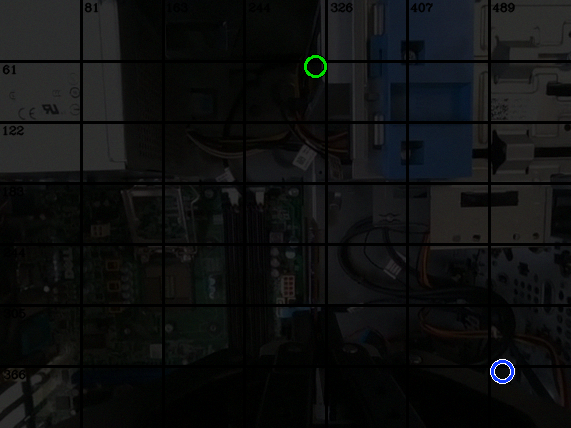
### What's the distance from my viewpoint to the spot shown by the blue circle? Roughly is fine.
28 cm

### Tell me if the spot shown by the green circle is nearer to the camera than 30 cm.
yes

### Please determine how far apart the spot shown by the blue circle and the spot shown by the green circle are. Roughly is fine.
26 cm

